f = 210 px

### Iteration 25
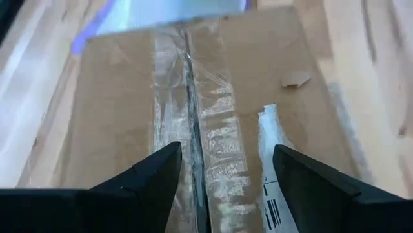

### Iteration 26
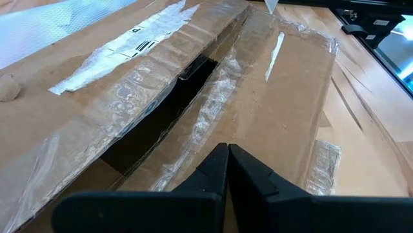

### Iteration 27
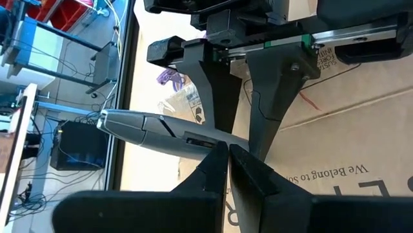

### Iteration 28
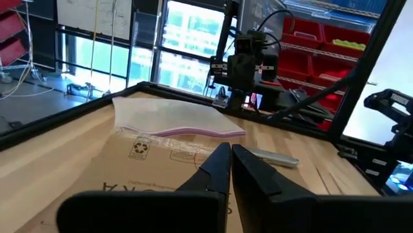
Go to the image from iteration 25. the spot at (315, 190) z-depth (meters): 0.071
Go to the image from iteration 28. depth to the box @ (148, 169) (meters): 0.331
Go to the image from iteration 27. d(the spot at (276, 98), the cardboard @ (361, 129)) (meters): 0.078
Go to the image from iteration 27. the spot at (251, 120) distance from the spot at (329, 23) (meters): 0.068
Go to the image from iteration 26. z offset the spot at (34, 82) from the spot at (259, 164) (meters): 0.026
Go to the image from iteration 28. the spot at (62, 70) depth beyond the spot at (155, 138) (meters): 2.878
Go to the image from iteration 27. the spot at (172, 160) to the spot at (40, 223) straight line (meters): 3.250
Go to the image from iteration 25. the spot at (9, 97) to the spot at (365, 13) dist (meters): 0.532
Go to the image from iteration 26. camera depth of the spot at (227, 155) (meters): 0.090
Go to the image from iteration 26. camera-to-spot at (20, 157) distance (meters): 0.082
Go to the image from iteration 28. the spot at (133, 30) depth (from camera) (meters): 2.986
